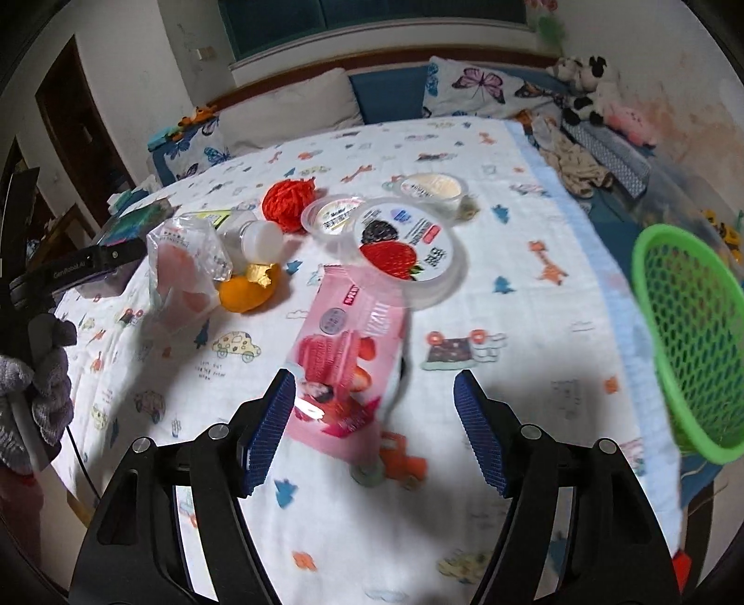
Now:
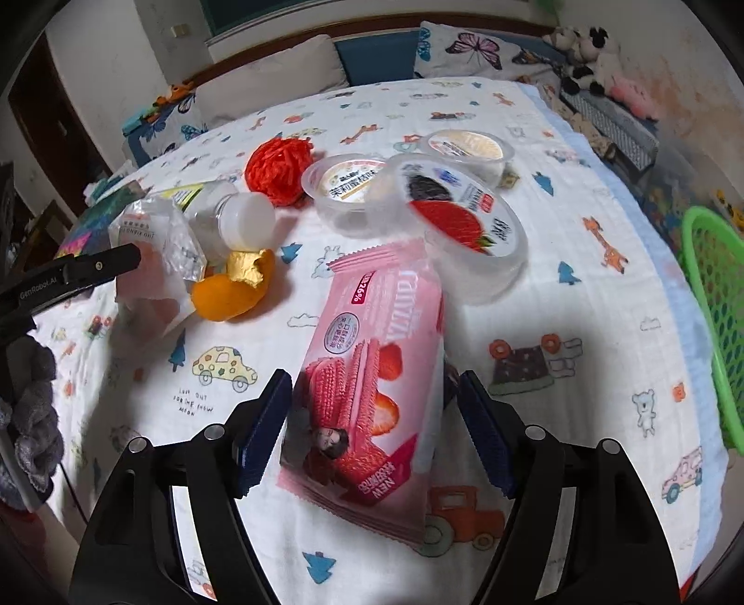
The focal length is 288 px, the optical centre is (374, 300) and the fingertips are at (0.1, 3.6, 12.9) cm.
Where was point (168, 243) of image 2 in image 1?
[201, 252]
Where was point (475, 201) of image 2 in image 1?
[420, 235]
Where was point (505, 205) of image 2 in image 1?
[451, 234]
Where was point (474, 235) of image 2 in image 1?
[406, 266]
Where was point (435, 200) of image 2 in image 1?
[380, 242]
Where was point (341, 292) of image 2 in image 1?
[326, 296]
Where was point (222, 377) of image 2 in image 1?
[235, 352]
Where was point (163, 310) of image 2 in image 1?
[194, 302]
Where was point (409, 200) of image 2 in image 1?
[359, 245]
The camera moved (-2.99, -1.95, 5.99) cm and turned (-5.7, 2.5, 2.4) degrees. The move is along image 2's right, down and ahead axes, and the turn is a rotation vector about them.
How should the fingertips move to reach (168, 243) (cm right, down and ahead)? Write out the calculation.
Same point in image 1: (201, 252)
Lens distortion: too large to triangulate
Estimated depth ≈ 14.3 cm
Right of the camera ≈ -12.8 cm
Down from the camera ≈ -3.5 cm
From the fingertips = (right, down, depth) - fingertips = (-12.8, -3.5, 14.3) - (0.1, 3.6, 12.9) = (-12.9, -7.1, 1.4) cm
Is that point where the fingertips would close? no
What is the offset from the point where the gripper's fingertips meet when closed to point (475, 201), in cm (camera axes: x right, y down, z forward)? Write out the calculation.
Same point in image 1: (420, 235)
Lens distortion: too large to triangulate
Estimated depth ≈ 14.6 cm
Right of the camera ≈ 5.7 cm
Down from the camera ≈ -5.5 cm
From the fingertips = (right, down, depth) - fingertips = (5.7, -5.5, 14.6) - (0.1, 3.6, 12.9) = (5.6, -9.1, 1.7) cm
Is that point where the fingertips would close? no
